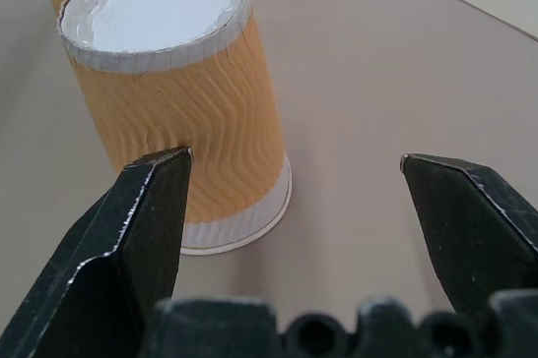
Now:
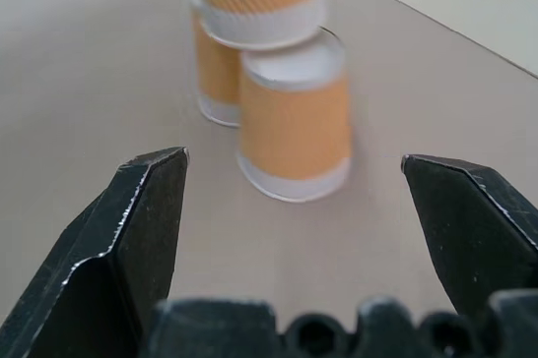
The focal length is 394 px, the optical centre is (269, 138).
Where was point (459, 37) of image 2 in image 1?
[462, 5]
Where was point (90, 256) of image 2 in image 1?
on the gripper
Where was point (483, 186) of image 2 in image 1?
on the gripper
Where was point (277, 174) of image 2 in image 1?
hidden
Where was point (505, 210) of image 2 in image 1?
on the gripper
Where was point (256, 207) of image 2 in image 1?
hidden
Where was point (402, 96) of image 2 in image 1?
[381, 82]
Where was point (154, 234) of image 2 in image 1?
on the gripper
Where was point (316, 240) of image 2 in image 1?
hidden
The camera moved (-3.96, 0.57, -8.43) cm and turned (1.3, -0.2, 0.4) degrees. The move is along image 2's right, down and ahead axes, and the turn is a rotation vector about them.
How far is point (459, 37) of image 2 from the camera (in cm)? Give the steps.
Same point in image 1: (462, 5)
Lens distortion: small
Without the rotation = (462, 5) rotated by (-1.3, 0.2, -0.4) degrees = (461, 13)
Disparity in y = 13 − 37 = -24 px
Pixels from centre = 13 − 138 = -125 px
Depth = (focal length × move down − pixels from centre × move ahead) / disparity = (394 × 0.57 − (-125) × (-8.43)) / (-24) = (224.58 − 1053.75) / (-24) = -829.17 / (-24) = 34.5 cm
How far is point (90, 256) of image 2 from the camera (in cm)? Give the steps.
Same point in image 1: it moves with the camera, so can't triangulate
Depth by eye ≈ 5.7 cm
